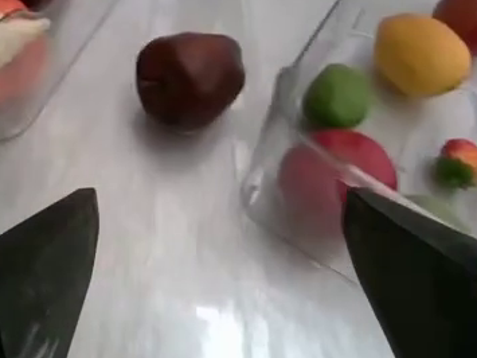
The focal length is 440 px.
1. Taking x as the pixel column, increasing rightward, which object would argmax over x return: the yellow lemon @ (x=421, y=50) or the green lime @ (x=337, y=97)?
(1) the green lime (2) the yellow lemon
2
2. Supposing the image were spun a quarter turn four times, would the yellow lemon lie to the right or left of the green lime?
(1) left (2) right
2
